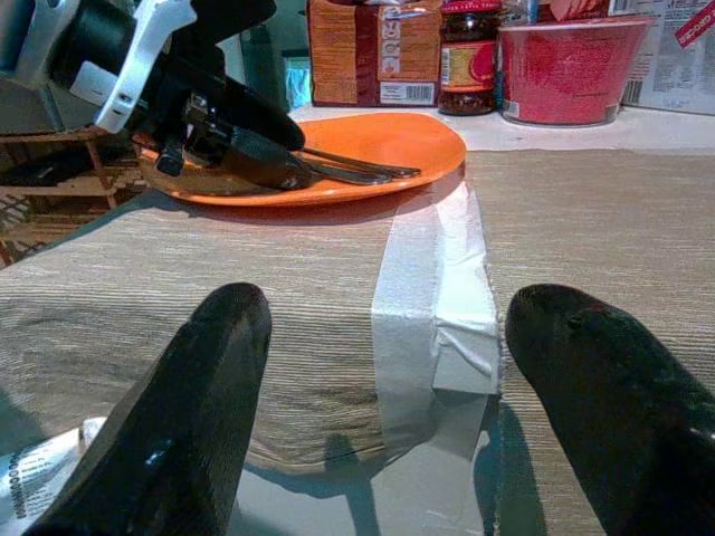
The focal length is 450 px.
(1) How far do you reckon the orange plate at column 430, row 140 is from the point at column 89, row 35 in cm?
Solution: ~22.9 cm
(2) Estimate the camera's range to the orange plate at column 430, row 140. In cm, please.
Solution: ~34.7 cm
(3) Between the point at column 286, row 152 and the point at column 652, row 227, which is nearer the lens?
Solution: the point at column 652, row 227
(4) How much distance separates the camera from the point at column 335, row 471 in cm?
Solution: ~21.1 cm
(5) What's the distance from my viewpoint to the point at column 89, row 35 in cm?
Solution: ~20.0 cm
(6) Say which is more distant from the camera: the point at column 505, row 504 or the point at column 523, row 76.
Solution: the point at column 523, row 76
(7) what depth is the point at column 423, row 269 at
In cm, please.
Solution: ~19.2 cm
